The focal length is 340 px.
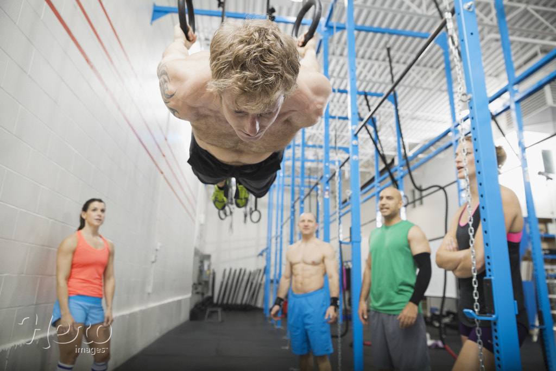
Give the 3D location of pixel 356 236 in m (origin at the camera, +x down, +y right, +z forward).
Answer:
(0.39, 0.61, 2.59)

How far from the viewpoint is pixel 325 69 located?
4.09m

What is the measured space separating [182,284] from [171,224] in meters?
2.07

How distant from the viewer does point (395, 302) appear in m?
2.38

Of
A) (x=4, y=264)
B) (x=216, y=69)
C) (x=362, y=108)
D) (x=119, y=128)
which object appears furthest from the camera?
(x=362, y=108)

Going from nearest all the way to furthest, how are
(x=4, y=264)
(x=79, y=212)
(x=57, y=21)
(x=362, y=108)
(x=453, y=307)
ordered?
(x=4, y=264) < (x=57, y=21) < (x=79, y=212) < (x=453, y=307) < (x=362, y=108)

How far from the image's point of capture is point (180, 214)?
6574 millimetres

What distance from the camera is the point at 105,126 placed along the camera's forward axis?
2893 millimetres

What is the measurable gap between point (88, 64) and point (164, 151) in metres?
2.44

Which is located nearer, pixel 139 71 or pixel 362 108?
pixel 139 71

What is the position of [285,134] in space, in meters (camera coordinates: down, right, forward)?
(-0.25, 0.04, 1.62)

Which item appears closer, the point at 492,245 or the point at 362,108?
the point at 492,245

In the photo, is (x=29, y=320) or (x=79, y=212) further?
(x=79, y=212)

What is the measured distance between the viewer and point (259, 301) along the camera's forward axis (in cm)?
1193

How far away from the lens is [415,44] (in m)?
7.18

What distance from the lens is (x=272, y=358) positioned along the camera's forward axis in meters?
4.07

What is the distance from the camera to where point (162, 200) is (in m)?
4.99

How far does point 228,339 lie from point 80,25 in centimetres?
469

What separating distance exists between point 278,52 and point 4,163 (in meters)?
1.52

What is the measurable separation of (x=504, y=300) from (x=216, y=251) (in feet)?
39.7

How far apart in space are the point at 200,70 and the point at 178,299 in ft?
20.5

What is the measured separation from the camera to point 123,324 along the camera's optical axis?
11.3ft

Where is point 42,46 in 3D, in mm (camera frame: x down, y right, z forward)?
(-804, -1362, 1940)
